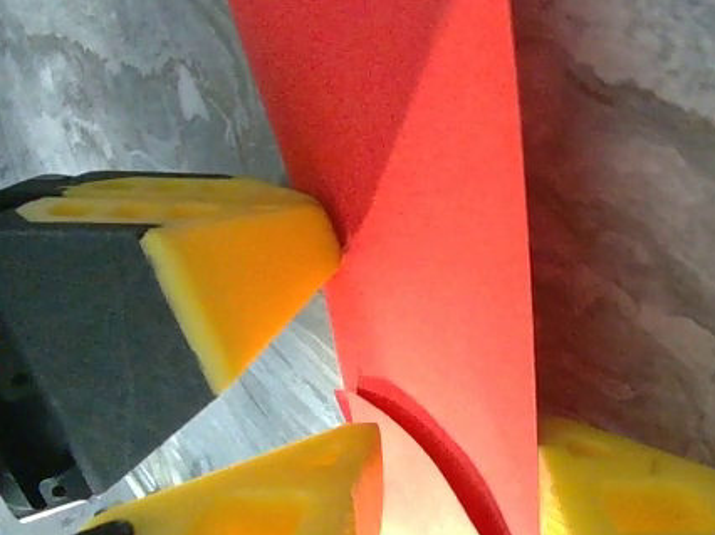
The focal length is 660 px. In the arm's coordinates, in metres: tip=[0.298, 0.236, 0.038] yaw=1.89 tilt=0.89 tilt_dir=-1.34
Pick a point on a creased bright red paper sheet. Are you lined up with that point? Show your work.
Creased bright red paper sheet: at (373, 20)
Going straight down, the gripper lands at: (561, 383)
Offset right in the image ~ -0.041 m
Offset up in the image ~ 0.055 m
Image right, in the arm's axes = (cos(yaw), sin(yaw)) = (cos(1.89), sin(1.89)) = (-0.314, 0.949)
Image up, in the arm's axes = (-sin(yaw), cos(yaw)) = (-0.949, -0.314)
Move = offset right * image right + offset up * image up = -0.041 * (-0.314, 0.949) + 0.055 * (-0.949, -0.314) = (-0.039, -0.056) m
Target = tip + move = (0.298, 0.236) + (-0.039, -0.056) = (0.259, 0.180) m
Length of the move = sqrt((-0.039)**2 + (-0.056)**2) = 0.068 m
Lined up (within 0.02 m)? 0.068 >= 0.02, so no
